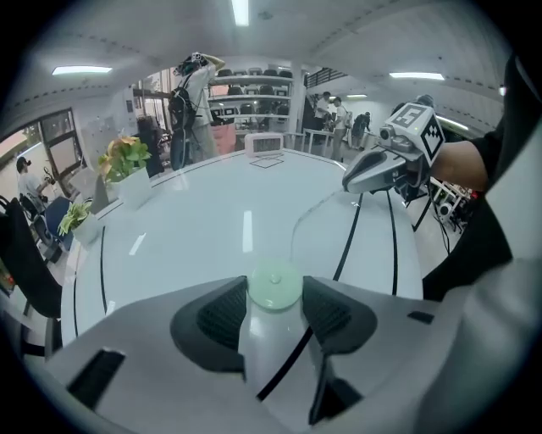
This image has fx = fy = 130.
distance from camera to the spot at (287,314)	9.7 centimeters.
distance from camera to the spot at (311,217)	19.7 centimeters.
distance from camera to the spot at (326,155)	323.2 centimeters.
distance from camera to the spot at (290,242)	15.9 centimeters.
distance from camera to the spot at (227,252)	14.4 centimeters.
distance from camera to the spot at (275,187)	26.4 centimeters.
